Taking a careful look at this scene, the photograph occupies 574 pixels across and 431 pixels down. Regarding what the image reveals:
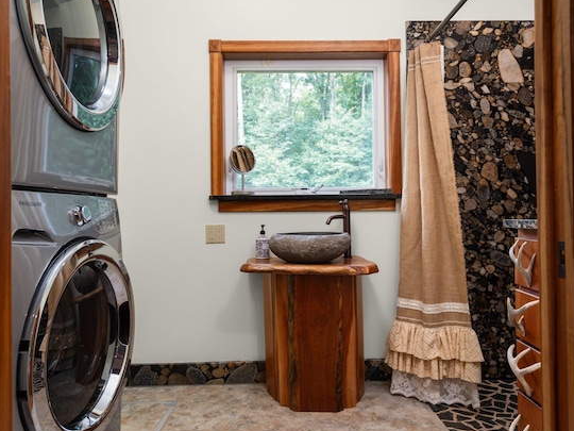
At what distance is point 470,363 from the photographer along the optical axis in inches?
81.6

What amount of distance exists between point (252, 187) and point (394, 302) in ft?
3.49

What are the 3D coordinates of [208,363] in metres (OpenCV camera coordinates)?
(-0.44, 0.83, 2.45)

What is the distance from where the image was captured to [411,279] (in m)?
2.24

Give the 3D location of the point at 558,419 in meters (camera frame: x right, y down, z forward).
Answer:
(0.41, 0.30, 0.64)

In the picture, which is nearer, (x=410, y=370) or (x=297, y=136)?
(x=410, y=370)

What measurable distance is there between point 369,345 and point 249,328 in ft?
2.25

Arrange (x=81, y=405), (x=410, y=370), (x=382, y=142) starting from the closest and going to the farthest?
(x=81, y=405)
(x=410, y=370)
(x=382, y=142)

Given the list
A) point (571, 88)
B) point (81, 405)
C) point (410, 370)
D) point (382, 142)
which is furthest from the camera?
point (382, 142)

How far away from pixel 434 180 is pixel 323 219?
0.64 metres

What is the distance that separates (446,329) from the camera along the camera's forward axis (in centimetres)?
213

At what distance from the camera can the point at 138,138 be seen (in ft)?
8.07

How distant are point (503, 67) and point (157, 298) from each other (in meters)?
2.35

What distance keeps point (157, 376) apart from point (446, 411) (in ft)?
4.98

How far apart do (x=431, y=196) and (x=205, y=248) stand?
1258 mm

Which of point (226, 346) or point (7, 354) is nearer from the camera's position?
point (7, 354)

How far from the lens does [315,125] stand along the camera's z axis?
2.61 metres

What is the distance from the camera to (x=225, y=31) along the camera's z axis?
246 cm

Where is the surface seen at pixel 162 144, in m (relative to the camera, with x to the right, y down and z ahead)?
(-0.71, -0.40, 2.47)

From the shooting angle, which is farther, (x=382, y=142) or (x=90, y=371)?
(x=382, y=142)

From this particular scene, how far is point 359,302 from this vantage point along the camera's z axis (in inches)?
87.0

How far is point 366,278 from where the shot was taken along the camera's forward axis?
247 cm

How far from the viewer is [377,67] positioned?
8.44ft
